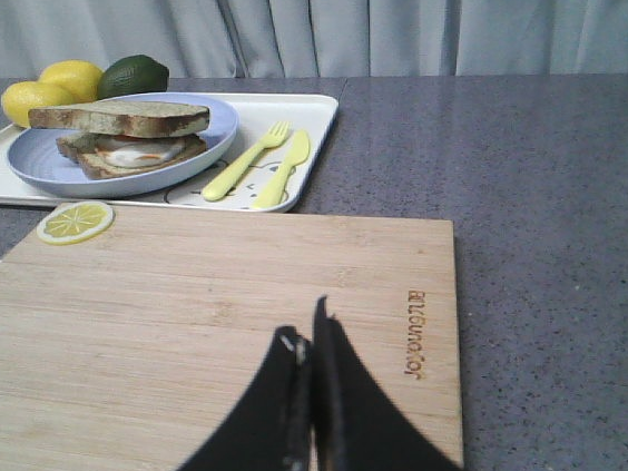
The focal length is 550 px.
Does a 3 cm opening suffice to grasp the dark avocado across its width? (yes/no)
No.
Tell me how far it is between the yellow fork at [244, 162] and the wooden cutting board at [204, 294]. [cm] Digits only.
19.9
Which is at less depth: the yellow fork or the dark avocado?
yellow fork
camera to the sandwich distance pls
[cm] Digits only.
50.1
